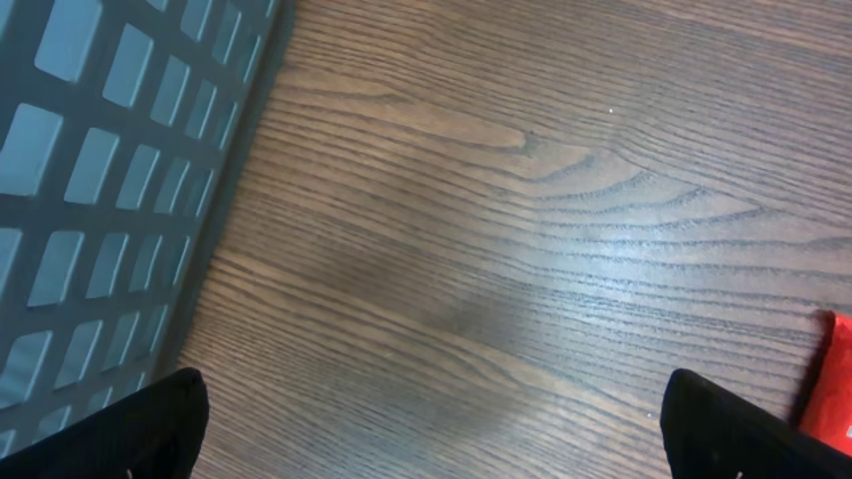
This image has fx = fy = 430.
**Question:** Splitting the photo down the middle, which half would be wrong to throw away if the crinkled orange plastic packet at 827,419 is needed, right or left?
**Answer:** right

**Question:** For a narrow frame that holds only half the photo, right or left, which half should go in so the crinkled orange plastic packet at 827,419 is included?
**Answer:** right

